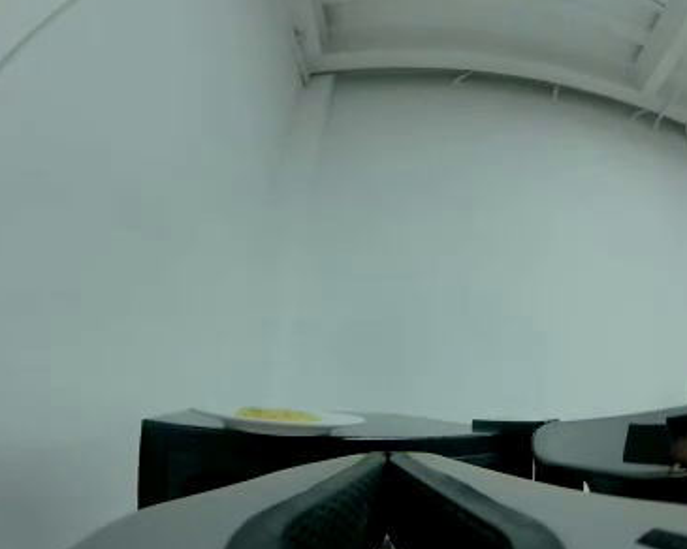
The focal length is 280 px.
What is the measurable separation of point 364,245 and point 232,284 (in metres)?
0.471

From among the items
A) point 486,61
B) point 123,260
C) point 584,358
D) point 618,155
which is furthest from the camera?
point 486,61

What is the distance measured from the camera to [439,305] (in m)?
0.923

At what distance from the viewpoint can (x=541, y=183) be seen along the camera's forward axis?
1.006 meters

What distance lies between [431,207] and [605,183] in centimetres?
84.1

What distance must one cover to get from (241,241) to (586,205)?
1341 millimetres

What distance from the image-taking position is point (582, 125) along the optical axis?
42.23 inches

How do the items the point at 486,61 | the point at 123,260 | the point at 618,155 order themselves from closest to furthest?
the point at 123,260 < the point at 618,155 < the point at 486,61

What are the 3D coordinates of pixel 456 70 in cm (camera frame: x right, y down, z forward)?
(55.6, -110.9, 130.0)

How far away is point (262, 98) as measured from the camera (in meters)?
0.993

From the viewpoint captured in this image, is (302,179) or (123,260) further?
(302,179)

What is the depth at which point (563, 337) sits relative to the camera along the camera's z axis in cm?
80.1

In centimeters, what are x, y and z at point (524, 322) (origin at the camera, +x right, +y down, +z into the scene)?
(62.2, 15.4, 85.0)

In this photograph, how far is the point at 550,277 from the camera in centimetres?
87.9

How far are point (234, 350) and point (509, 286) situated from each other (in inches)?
37.38

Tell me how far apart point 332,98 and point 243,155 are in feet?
2.274

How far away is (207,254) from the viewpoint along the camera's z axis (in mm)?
761

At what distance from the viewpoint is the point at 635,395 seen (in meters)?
0.662

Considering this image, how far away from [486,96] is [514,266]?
2.981 feet

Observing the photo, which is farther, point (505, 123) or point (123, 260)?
point (505, 123)

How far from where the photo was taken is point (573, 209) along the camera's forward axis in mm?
944

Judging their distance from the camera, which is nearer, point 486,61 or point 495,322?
point 495,322

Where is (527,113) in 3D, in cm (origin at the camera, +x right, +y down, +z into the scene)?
(85.7, -81.7, 113.9)
